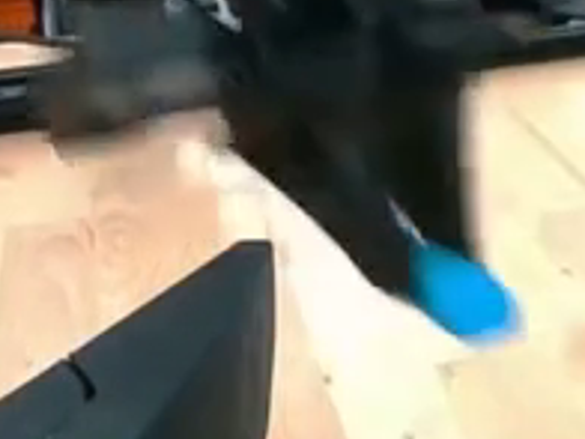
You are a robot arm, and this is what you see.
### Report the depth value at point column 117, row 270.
50.7 cm

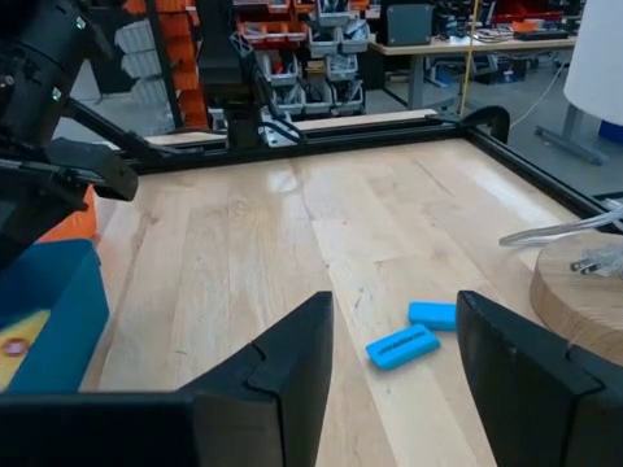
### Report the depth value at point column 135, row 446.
3.8 cm

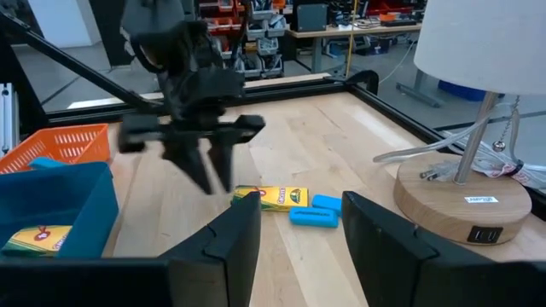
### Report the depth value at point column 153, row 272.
3.5 cm

